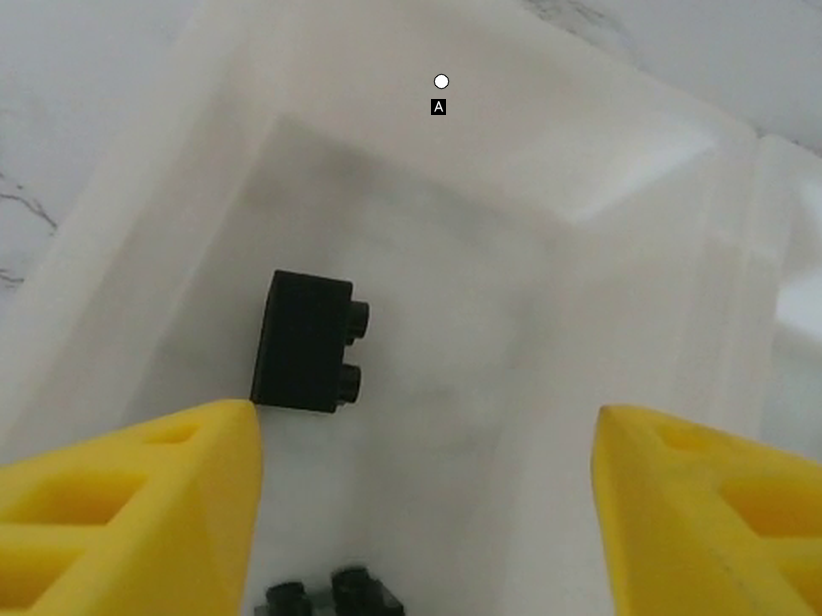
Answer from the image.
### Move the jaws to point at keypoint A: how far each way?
0.002m right; 0.023m up

